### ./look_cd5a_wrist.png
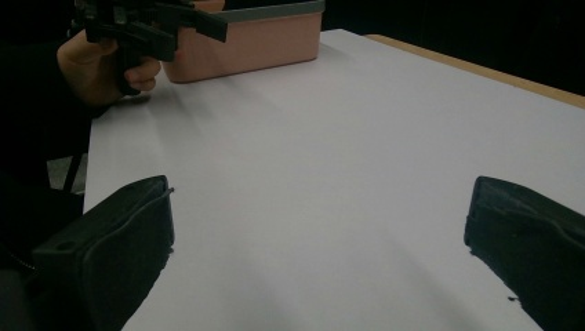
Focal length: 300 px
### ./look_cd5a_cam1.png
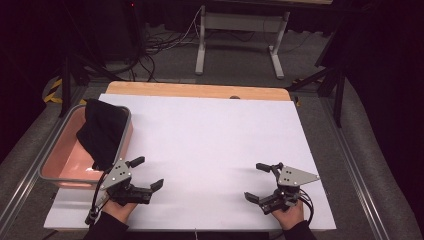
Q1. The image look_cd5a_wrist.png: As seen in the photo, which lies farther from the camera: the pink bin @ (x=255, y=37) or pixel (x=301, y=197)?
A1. the pink bin @ (x=255, y=37)

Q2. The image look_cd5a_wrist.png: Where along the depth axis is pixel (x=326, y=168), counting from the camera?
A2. 267 mm

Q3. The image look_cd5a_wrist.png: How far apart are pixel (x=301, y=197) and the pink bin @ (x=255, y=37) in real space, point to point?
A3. 297 mm

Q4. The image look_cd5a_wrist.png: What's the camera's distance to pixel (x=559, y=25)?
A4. 1248 mm

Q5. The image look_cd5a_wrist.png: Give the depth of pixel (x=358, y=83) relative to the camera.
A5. 424 mm

